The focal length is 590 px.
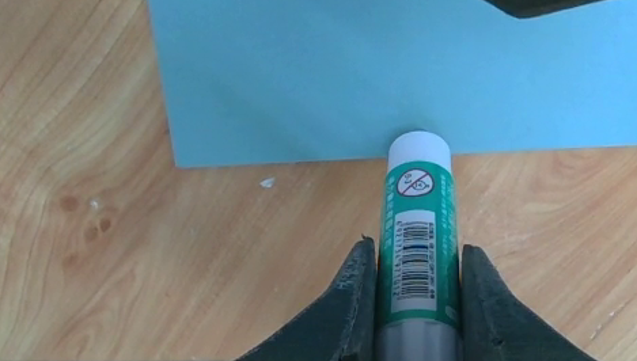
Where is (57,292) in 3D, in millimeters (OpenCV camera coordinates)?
(-79, 35, 199)

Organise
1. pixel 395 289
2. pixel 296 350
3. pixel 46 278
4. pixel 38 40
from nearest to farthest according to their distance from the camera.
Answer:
pixel 296 350
pixel 395 289
pixel 38 40
pixel 46 278

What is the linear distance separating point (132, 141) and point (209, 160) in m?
0.02

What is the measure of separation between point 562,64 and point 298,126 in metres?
0.08

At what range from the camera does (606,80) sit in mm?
158

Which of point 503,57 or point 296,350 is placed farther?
point 503,57

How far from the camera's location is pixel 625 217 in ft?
0.56

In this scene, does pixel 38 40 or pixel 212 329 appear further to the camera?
pixel 212 329

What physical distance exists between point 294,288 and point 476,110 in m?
0.08

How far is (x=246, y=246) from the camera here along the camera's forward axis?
0.19 meters

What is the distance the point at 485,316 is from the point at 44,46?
140 mm

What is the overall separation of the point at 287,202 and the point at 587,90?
0.10 meters

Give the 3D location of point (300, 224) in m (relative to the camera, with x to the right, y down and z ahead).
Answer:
(-0.005, 0.014, 0.184)

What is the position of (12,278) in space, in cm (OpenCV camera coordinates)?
(-9.2, 3.0, 19.8)

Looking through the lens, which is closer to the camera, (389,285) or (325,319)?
(325,319)

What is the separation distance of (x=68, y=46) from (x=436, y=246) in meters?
0.11

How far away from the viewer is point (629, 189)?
0.17 meters

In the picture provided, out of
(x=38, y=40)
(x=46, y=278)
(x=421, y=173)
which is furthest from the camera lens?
(x=46, y=278)

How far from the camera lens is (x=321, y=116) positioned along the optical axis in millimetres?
171

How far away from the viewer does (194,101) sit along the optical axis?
174 mm

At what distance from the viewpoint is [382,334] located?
11.8cm

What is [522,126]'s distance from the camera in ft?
0.54

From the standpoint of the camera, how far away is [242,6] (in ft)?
0.54
